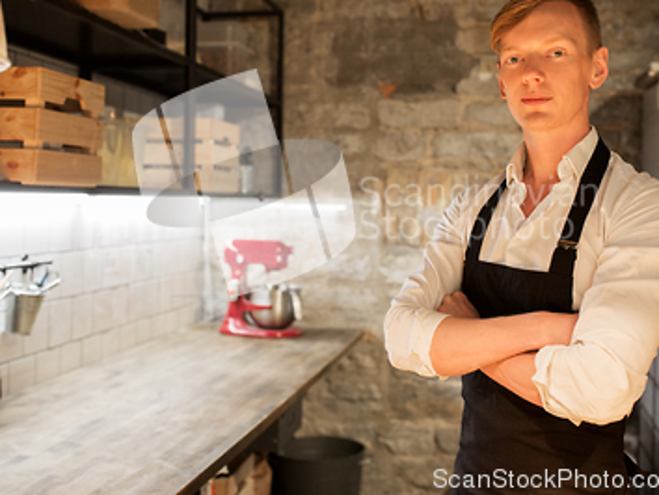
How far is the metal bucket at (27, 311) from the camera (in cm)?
206.6
